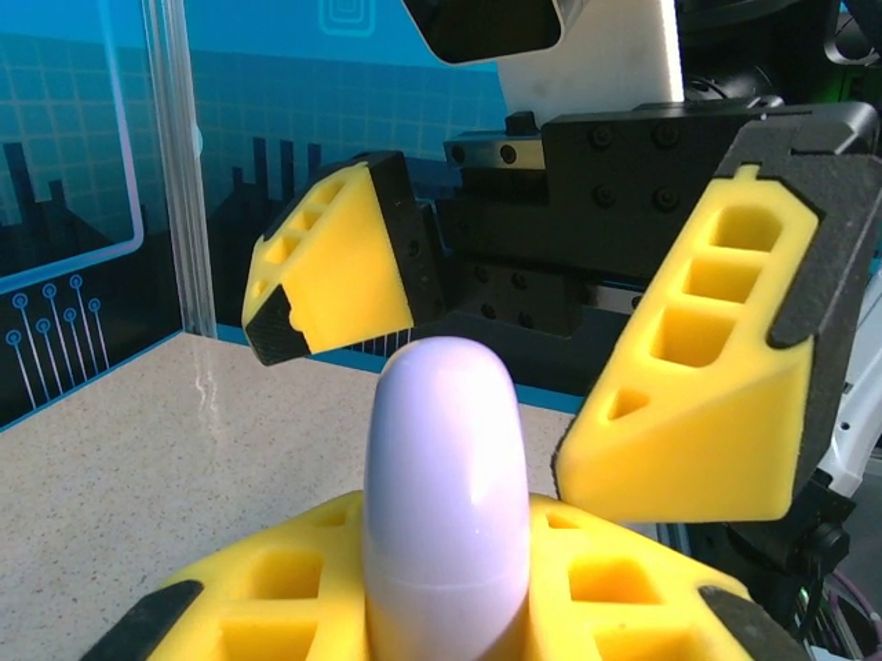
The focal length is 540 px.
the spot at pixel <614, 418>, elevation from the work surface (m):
0.337
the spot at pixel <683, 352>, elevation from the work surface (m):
0.344
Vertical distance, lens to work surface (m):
0.381
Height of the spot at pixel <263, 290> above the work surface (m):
0.325
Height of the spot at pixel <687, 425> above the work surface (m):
0.340
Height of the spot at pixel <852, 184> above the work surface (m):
0.372
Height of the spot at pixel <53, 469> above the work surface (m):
0.000
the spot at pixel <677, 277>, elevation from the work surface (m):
0.355
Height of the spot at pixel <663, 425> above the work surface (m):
0.340
